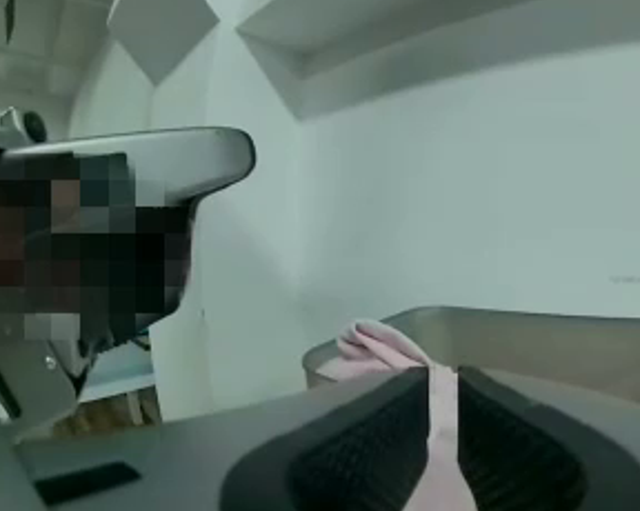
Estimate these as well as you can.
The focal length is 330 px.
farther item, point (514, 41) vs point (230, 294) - point (230, 294)
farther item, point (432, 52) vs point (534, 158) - point (432, 52)
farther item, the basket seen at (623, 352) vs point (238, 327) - point (238, 327)
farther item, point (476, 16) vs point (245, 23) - point (245, 23)
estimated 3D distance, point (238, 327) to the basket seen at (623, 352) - 58 cm
